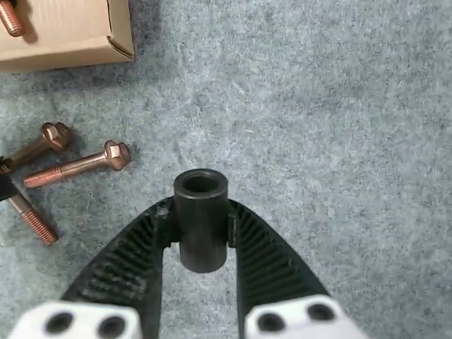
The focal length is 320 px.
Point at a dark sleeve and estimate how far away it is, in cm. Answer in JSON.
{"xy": [200, 212], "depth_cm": 11.6}
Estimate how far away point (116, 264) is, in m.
0.094
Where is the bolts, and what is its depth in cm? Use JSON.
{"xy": [79, 163], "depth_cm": 20.7}
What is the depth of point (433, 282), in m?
0.221
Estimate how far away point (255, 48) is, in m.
0.201
